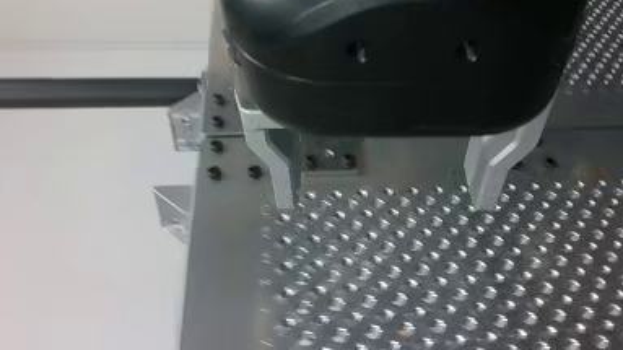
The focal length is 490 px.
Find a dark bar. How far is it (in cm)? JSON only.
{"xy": [98, 90], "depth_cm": 47.8}
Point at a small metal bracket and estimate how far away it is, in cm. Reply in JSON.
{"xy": [189, 119], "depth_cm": 44.1}
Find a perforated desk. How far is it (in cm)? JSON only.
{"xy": [488, 284], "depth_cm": 32.7}
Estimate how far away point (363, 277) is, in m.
0.32
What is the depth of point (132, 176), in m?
0.41
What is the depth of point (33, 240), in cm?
34.6
